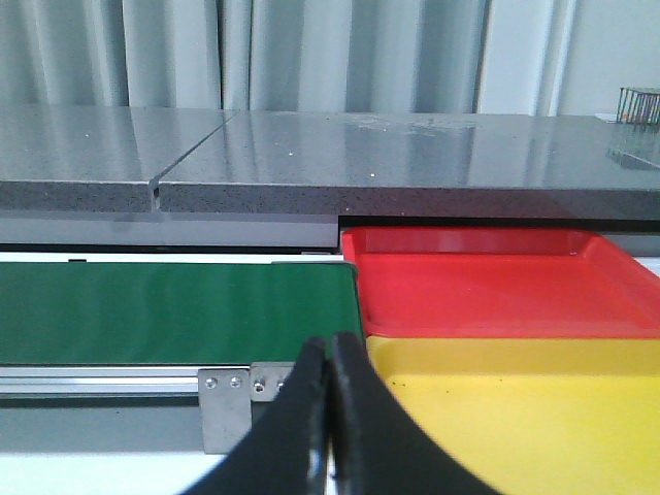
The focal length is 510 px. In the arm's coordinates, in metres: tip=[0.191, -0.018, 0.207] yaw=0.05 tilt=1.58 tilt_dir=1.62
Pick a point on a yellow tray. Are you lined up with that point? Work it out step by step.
Yellow tray: at (515, 413)
Spot straight below the gripper: below the image
Gap right in the image ≈ 0.127 m
Gap up in the image ≈ 0.217 m
Image right, in the arm's axes = (cos(yaw), sin(yaw)) = (cos(0.05), sin(0.05)) = (0.999, 0.050)
Image up, in the arm's axes = (-sin(yaw), cos(yaw)) = (-0.050, 0.999)
Move = gap right · image right + gap up · image up = 0.127 · (0.999, 0.050) + 0.217 · (-0.050, 0.999) = (0.116, 0.223) m
New position = tip + move = (0.191, -0.018) + (0.116, 0.223) = (0.307, 0.205) m
Length of the move = √(0.116² + 0.223²) = 0.251 m
Lined up (within 0.02 m)? 0.251 ≥ 0.02, so no
